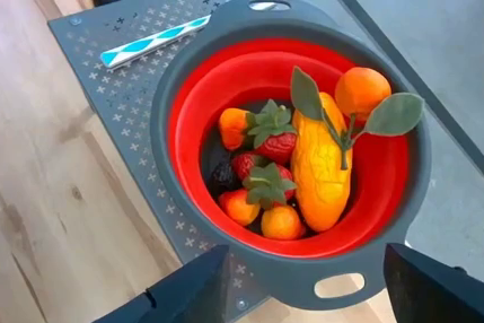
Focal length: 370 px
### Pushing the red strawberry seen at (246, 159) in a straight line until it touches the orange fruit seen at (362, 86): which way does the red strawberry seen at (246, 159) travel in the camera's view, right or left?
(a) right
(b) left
(a)

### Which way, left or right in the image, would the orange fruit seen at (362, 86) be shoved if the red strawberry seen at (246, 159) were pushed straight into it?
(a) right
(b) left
(a)

